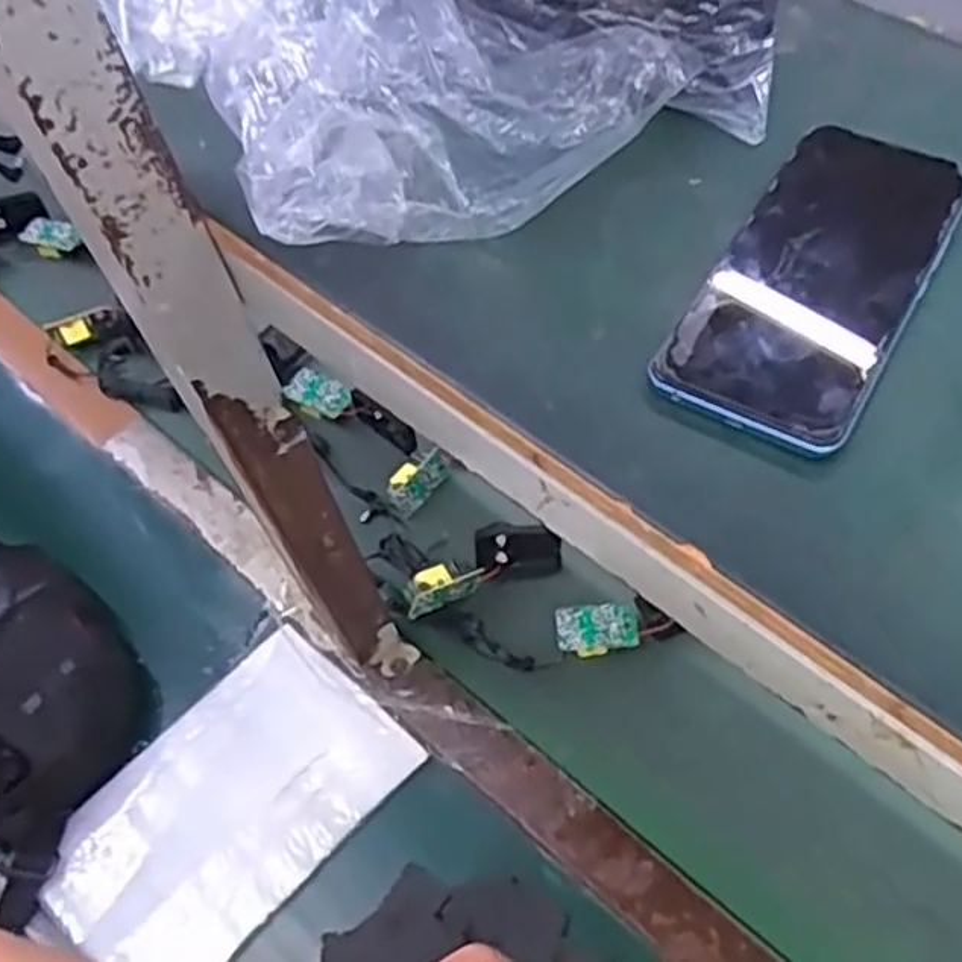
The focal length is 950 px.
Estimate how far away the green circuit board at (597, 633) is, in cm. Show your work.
Opposite edges: (555, 634), (640, 624)
Actual size ≈ 6.9 cm
Size in pixels = sqrt((640 - 555)^2 + (634 - 624)^2) = 86 px
Depth = focal length * actual size / size in pixels = 950 * 6.9 / 86 = 76.2 cm
